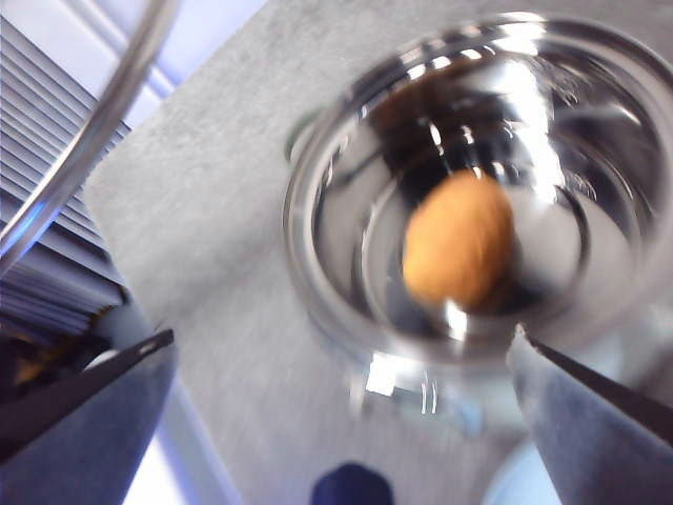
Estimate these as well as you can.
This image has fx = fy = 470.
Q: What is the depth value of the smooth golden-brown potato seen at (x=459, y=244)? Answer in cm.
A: 28.5 cm
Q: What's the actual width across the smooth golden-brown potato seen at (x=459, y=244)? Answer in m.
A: 0.067 m
